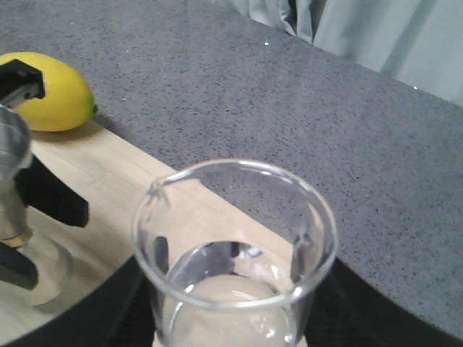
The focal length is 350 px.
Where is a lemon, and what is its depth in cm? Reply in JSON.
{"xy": [66, 106], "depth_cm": 28.5}
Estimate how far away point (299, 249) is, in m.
0.110
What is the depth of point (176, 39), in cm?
48.6
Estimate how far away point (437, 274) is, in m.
0.304
